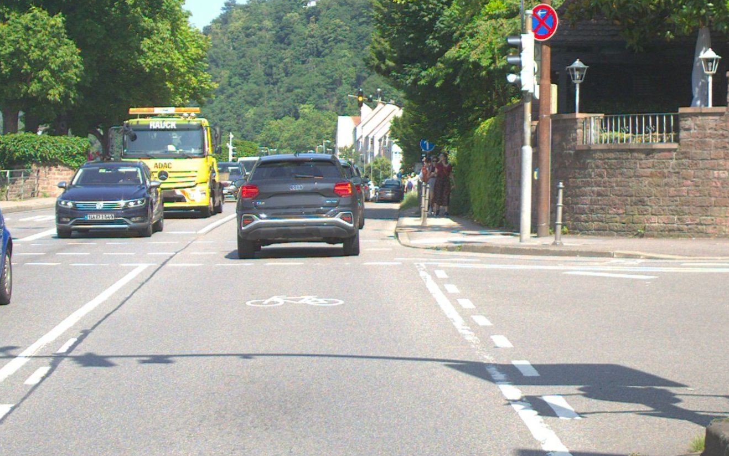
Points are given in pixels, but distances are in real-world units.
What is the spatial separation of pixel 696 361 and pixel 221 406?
164 inches

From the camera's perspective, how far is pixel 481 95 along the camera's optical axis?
4953cm

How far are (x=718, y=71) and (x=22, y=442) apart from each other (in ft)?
85.0

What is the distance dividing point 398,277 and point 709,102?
14.1 m

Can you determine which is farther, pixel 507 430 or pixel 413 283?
pixel 413 283

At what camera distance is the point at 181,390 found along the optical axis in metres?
12.0

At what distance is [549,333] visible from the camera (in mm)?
15704

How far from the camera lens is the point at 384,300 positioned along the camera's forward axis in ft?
62.1

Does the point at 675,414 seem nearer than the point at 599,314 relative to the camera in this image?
Yes

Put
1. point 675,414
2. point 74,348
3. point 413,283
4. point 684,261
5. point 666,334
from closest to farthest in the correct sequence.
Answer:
point 675,414, point 74,348, point 666,334, point 413,283, point 684,261

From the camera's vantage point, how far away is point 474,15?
155ft

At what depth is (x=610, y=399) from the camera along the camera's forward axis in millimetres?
11631

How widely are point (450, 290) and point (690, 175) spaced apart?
1028 cm

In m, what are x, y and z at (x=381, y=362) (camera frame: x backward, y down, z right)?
(-13.76, 0.97, 0.12)

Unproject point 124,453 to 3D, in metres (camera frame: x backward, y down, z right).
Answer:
(-9.74, 1.15, -1.23)

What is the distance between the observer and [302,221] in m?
26.6

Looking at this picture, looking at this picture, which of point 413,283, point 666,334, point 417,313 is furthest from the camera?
point 413,283

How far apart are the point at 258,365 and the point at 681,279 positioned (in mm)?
8859

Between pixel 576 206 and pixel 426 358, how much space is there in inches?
716

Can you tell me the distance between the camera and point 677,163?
96.6 feet

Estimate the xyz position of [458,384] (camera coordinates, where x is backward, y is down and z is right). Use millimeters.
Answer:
(-12384, 1010, 609)

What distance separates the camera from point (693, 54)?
35888mm

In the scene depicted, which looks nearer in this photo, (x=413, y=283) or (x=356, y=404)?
(x=356, y=404)
